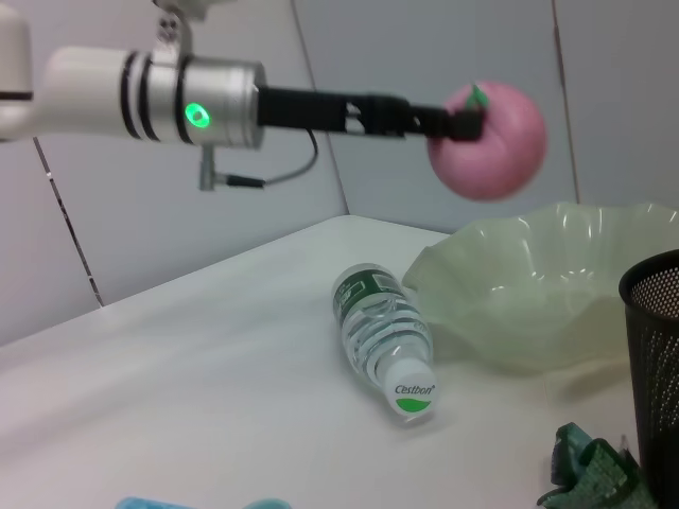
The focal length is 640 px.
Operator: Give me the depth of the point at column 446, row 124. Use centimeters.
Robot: About 40.0 cm
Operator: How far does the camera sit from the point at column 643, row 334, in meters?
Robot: About 0.282 m
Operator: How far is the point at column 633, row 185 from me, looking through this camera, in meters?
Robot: About 0.517 m
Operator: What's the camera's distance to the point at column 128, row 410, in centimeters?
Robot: About 51.2 cm
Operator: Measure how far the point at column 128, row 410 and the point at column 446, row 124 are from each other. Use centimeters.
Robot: About 33.1 cm
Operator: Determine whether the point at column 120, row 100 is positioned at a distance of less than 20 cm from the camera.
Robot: No
